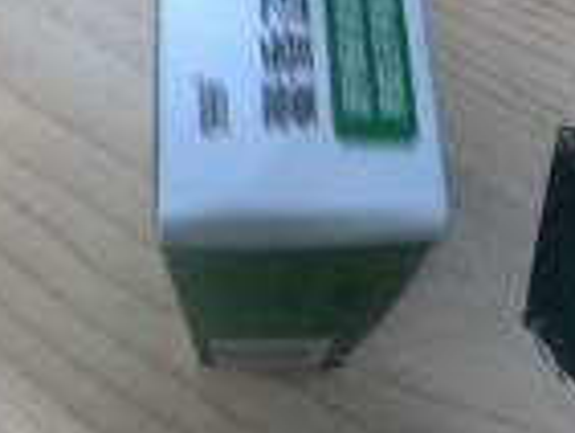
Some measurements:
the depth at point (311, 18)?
0.091 m
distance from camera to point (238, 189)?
0.085 m
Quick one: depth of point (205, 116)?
0.087 m
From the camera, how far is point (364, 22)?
0.091 m
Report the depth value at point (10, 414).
0.166 m
